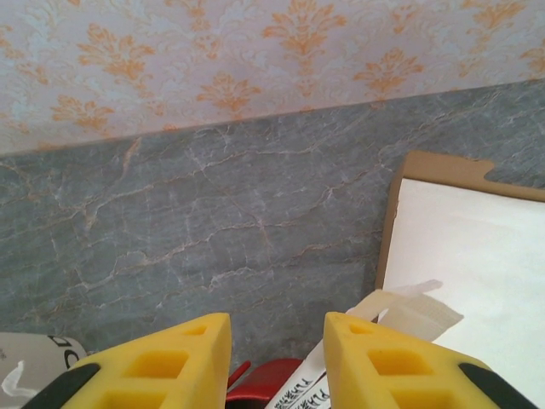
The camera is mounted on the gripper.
Question: Depth of the spot at 91,60 from the viewer? No need to be exact. Tell me briefly.
Answer: Around 10 inches.

Question: I want the depth gap: how far behind the spot at 465,169 is the spot at 304,112? No need to be exact. Tell me briefly.
Answer: About 3 inches further away.

Question: What depth would a depth sensor at the camera report for the spot at 364,33? No need to be exact. Answer in a sentence.
Answer: That's 10 inches.

Question: How far from the camera would you say the spot at 267,325 is? No need to be exact. Tell me briefly.
Answer: Estimated at 11 inches.

Question: What's the 3D distance the spot at 353,360 to the spot at 465,169? No need to be exact. Answer in a sentence.
Answer: That's roughly 9 inches.

Question: At what distance from the camera does the spot at 518,229 appear? No need to be exact. Answer in a sentence.
Answer: Its depth is about 10 inches.

Question: In the actual world, the spot at 267,325 is how far from the spot at 304,112? No need to be exact. Answer in a sentence.
Answer: They're about 8 inches apart.

Question: Judging from the image, how far is the spot at 364,33 from the spot at 518,229? No need to be exact. Tell me briefly.
Answer: Roughly 8 inches in a straight line.

